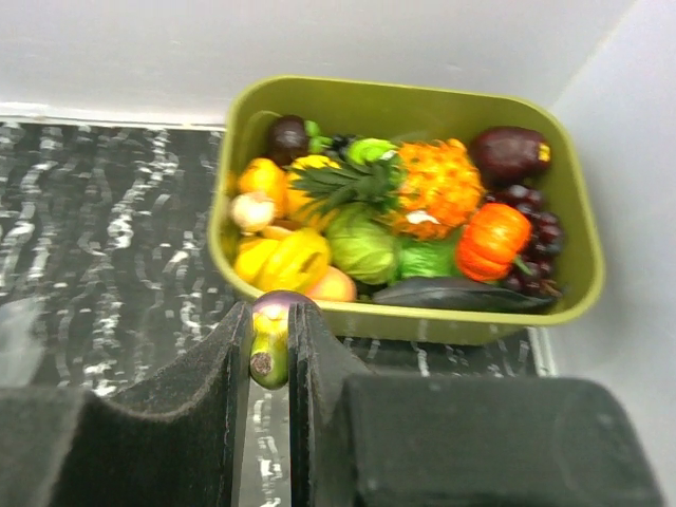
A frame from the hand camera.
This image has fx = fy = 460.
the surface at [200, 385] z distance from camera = 7.7 cm
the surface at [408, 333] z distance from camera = 50.9 cm
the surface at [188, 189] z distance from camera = 62.7 cm
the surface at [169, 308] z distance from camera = 54.9 cm
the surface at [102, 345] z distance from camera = 51.7 cm
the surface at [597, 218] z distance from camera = 57.0 cm
